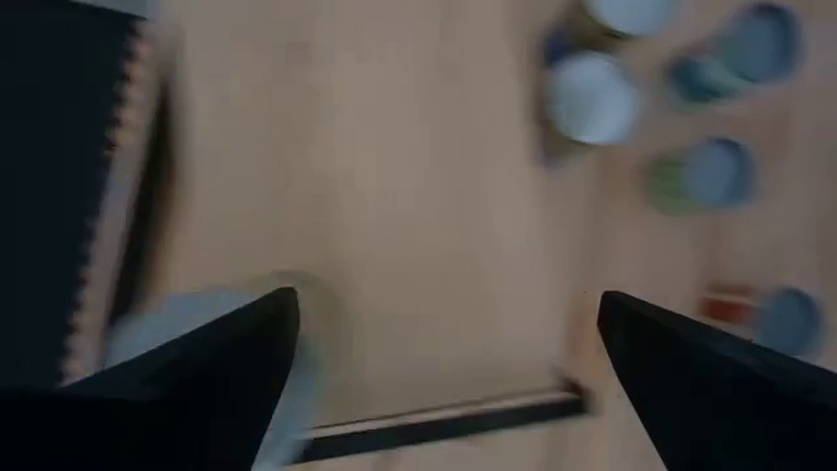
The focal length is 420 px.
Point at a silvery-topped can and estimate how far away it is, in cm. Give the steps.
Location: (748, 58)
Opposite edges: (724, 30), (747, 89)
Apparent size = √((747 − 724)² + (89 − 30)²) = 63 px
Actual size ≈ 5.0 cm
Depth = focal length × actual size / apparent size = 420 × 5.0 / 63 = 33.3 cm
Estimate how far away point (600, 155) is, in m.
0.41
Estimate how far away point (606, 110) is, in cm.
30.4
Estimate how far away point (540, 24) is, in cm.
40.3
